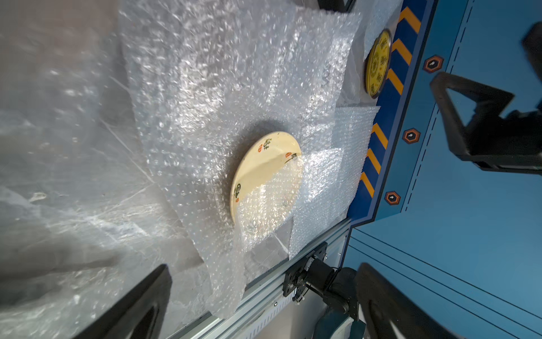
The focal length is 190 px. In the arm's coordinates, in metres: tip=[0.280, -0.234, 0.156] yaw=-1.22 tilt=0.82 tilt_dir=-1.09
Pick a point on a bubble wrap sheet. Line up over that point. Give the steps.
Bubble wrap sheet: at (236, 67)
Spot straight below the gripper: (162, 185)
Offset right in the picture ≈ 0.092 m
Offset up in the picture ≈ 0.100 m
Picture right, in the arm's axes = (cos(yaw), sin(yaw)) = (cos(-1.22), sin(-1.22)) = (0.344, -0.939)
Picture up, in the arm's axes = (-sin(yaw), cos(yaw)) = (0.939, 0.344)
Move = offset right × picture right + offset up × picture up = 0.092 × (0.344, -0.939) + 0.100 × (0.939, 0.344) = (0.126, -0.052) m
Goal = tip + move = (0.280, -0.234) + (0.126, -0.052) = (0.406, -0.286) m
Length of the move = √(0.126² + (-0.052)²) = 0.136 m
Already lined up (within 0.02 m)? 0.136 ≥ 0.02, so no
